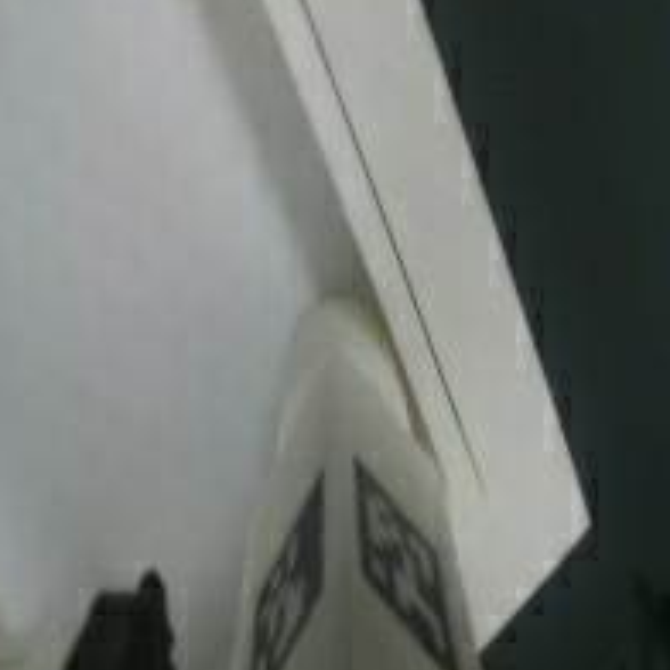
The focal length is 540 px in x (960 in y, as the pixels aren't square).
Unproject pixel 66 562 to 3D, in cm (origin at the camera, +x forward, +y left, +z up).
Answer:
(16.1, 7.8, -3.7)

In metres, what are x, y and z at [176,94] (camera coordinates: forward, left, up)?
(0.142, 0.041, 0.035)

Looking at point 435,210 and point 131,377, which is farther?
point 131,377

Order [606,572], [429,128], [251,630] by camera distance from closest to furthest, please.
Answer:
[251,630]
[429,128]
[606,572]

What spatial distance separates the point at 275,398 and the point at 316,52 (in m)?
0.060

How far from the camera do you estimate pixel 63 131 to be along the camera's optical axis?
142mm

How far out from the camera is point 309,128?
0.144 meters

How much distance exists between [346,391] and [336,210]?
0.047 metres

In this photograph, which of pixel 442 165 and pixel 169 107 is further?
pixel 169 107

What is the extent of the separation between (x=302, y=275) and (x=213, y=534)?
51mm

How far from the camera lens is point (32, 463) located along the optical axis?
0.512 feet

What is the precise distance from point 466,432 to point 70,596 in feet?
0.388

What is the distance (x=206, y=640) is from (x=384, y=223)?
9.4 centimetres

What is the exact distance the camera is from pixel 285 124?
5.67 inches

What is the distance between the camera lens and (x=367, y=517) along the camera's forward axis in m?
0.087

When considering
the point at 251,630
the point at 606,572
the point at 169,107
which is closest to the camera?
the point at 251,630

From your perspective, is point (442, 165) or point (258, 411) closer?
point (442, 165)

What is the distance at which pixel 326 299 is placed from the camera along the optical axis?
0.151 metres

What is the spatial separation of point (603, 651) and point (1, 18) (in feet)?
0.670

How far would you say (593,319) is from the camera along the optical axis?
158mm

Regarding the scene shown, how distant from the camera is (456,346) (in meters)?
0.128

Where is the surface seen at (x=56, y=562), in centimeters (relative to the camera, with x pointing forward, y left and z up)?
(16.1, 8.1, -3.7)

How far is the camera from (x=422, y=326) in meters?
0.127
